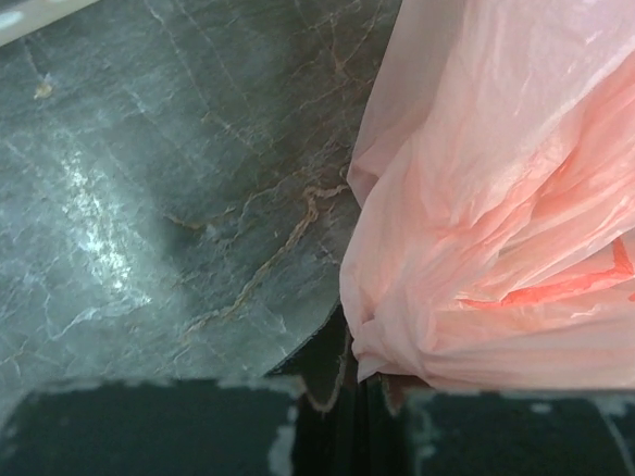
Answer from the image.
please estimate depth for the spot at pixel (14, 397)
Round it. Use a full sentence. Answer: The range from the camera to the spot at pixel (14, 397) is 15 cm.
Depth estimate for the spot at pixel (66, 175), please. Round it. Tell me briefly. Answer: The spot at pixel (66, 175) sits 14 cm from the camera.
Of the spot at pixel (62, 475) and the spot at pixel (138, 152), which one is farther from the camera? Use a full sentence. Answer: Of the spot at pixel (138, 152) and the spot at pixel (62, 475), the one farther from the camera is the spot at pixel (138, 152).
